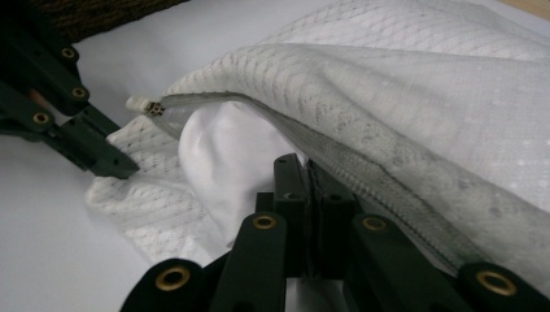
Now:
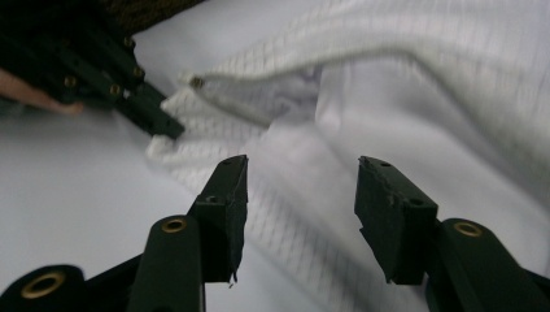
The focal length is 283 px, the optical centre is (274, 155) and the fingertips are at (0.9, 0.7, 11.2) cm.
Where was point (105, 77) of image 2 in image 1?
[35, 98]
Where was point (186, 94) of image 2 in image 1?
[142, 124]
